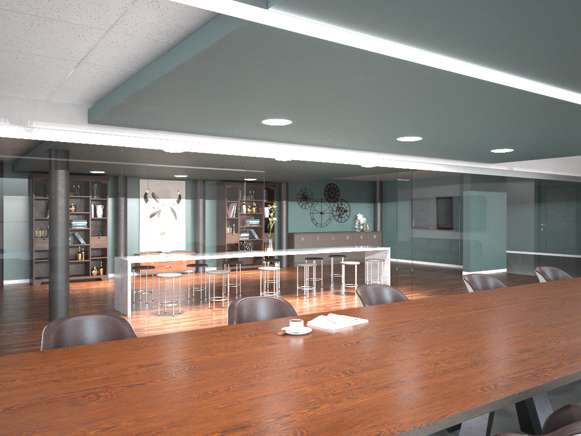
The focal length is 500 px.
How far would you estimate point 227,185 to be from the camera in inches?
202

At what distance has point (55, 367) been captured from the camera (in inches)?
72.2

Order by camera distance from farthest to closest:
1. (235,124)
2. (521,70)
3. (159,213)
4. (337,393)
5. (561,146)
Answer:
(561,146) > (159,213) > (235,124) > (521,70) > (337,393)

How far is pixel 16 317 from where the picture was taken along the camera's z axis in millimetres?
4068

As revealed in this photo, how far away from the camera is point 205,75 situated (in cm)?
278

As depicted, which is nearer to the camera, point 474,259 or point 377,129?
point 377,129

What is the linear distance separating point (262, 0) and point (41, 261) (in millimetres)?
3239

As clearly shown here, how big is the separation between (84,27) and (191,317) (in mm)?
3092

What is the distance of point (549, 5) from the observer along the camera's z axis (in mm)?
1844

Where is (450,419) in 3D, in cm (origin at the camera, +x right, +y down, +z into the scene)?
(44, 56, 140)

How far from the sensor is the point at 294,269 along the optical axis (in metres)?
11.6

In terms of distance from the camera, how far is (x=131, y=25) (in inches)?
97.4

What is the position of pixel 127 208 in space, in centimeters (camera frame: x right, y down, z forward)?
(-148, -9, 457)

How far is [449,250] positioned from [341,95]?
452 cm

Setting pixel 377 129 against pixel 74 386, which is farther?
pixel 377 129

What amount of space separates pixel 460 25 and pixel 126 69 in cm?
210

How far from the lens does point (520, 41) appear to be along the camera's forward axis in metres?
2.22

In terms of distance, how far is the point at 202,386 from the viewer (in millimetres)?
1631

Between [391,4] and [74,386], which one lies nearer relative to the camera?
[74,386]

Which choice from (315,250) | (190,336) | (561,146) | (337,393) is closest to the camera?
(337,393)

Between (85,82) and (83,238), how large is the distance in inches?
56.4

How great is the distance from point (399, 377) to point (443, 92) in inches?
79.9

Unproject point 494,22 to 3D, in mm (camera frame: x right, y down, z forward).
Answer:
(812, -778, 2003)
